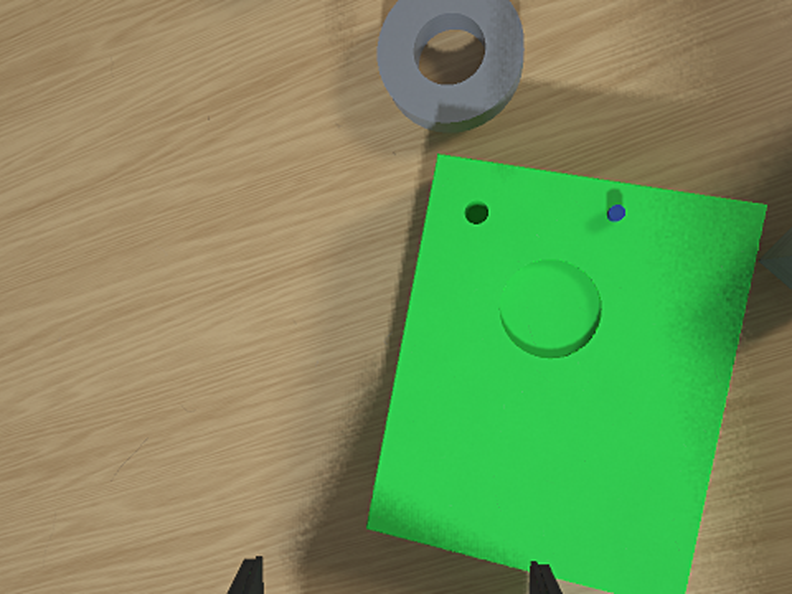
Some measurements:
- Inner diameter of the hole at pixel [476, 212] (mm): 10
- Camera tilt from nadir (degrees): 9
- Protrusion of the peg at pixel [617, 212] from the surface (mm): 6
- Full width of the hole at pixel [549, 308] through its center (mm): 40
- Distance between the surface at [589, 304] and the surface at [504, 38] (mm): 122
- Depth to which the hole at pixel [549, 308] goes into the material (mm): 3
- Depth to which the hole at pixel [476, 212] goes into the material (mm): 14
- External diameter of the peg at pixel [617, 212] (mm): 6
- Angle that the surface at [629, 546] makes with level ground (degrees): 0
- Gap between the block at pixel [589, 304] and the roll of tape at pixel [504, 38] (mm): 18
